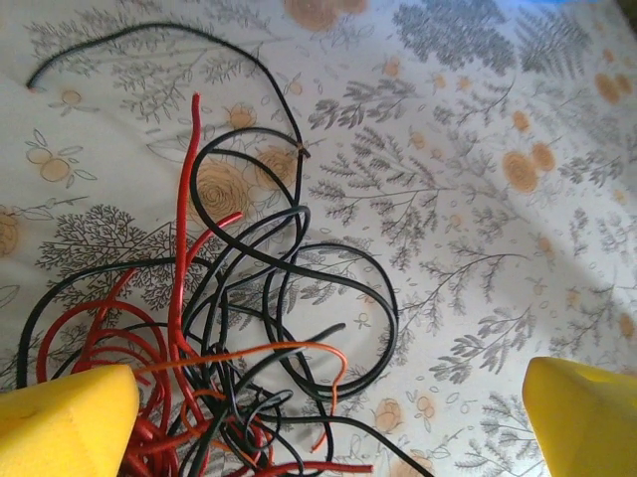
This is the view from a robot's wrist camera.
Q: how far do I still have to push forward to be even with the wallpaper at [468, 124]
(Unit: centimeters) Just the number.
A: 26.4
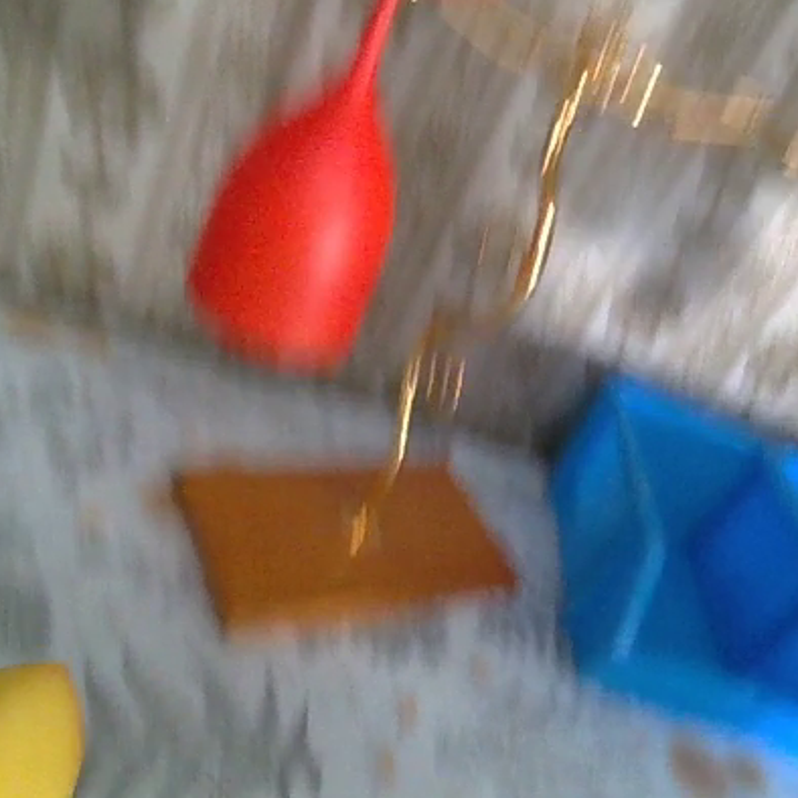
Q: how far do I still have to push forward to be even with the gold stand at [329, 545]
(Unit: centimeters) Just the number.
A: 32.8
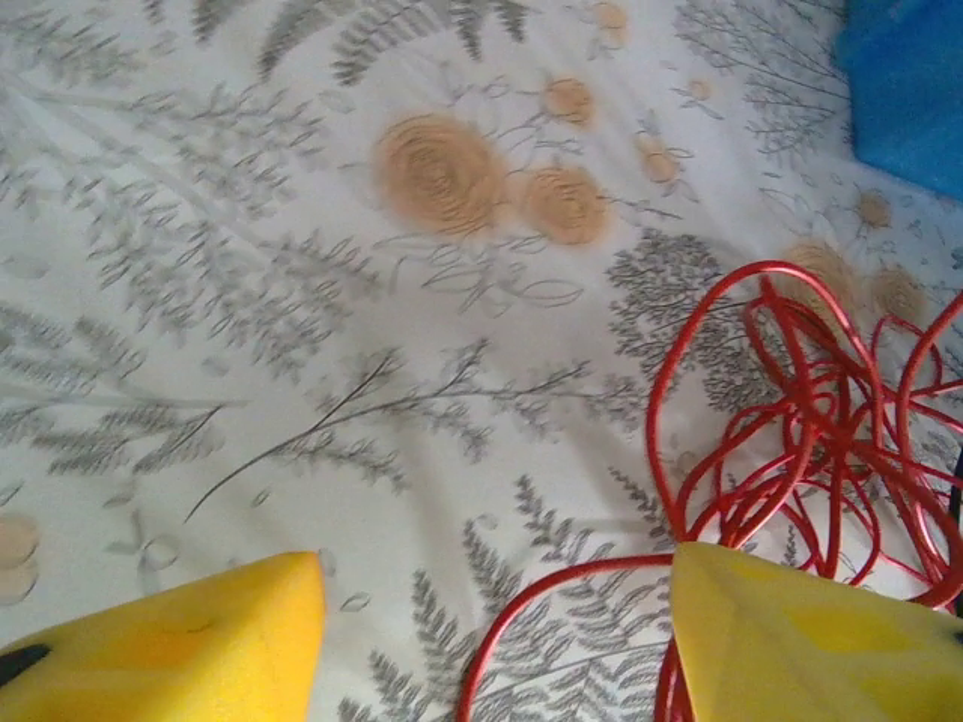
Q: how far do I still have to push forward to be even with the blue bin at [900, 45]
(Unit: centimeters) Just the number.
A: 18.6
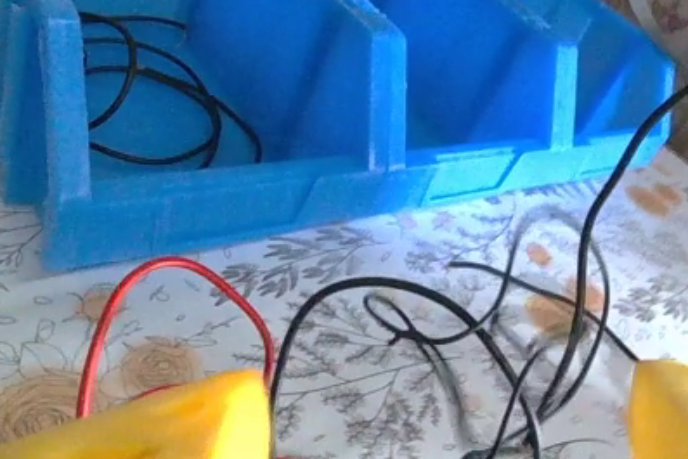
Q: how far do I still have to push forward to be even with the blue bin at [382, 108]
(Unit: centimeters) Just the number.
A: 23.8
